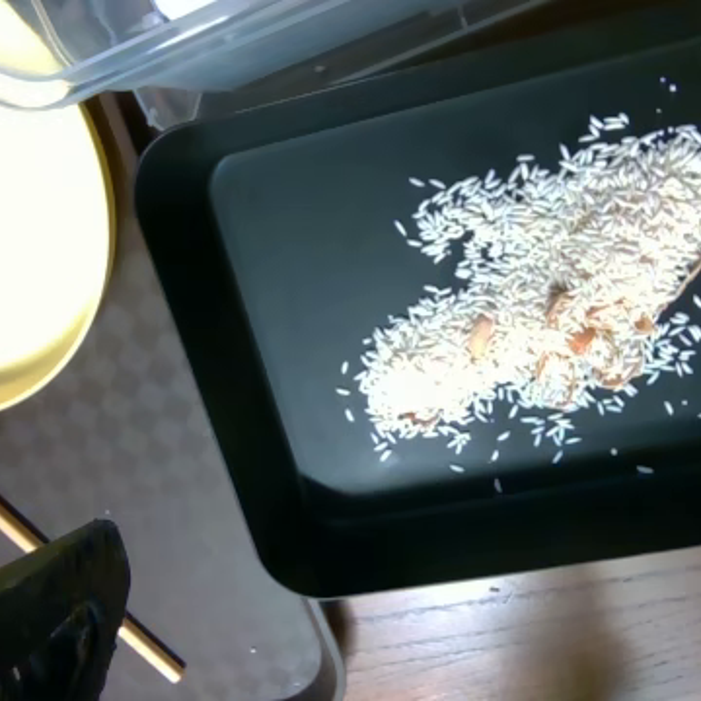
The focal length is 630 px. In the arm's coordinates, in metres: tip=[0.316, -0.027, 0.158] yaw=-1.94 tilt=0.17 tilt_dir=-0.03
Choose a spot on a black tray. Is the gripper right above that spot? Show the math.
Black tray: pixel (184, 293)
Where the gripper would land: (455, 324)
Gap right in the picture ~ -0.100 m
Gap up in the picture ~ 0.016 m
Picture right, in the arm's axes = (cos(yaw), sin(yaw)) = (cos(-1.94), sin(-1.94)) = (-0.361, -0.933)
Picture up, in the arm's axes = (-sin(yaw), cos(yaw)) = (0.933, -0.361)
Move = gap right * picture right + gap up * picture up = -0.100 * (-0.361, -0.933) + 0.016 * (0.933, -0.361) = (0.051, 0.088) m
New position = tip + move = (0.316, -0.027) + (0.051, 0.088) = (0.367, 0.061) m
Length of the move = sqrt(0.051**2 + 0.088**2) = 0.102 m
Lined up (within 0.02 m)? 0.102 >= 0.02, so no
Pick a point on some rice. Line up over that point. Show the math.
Rice: pixel (571, 273)
Where the gripper would land: (455, 324)
Gap right in the picture ~ 0.044 m
Gap up in the picture ~ 0.022 m
Picture right, in the arm's axes = (cos(yaw), sin(yaw)) = (cos(-1.94), sin(-1.94)) = (-0.361, -0.933)
Picture up, in the arm's axes = (-sin(yaw), cos(yaw)) = (0.933, -0.361)
Move = gap right * picture right + gap up * picture up = 0.044 * (-0.361, -0.933) + 0.022 * (0.933, -0.361) = (0.005, -0.049) m
New position = tip + move = (0.316, -0.027) + (0.005, -0.049) = (0.321, -0.076) m
Length of the move = sqrt(0.005**2 + (-0.049)**2) = 0.049 m
Already lined up (within 0.02 m)? 0.049 >= 0.02, so no
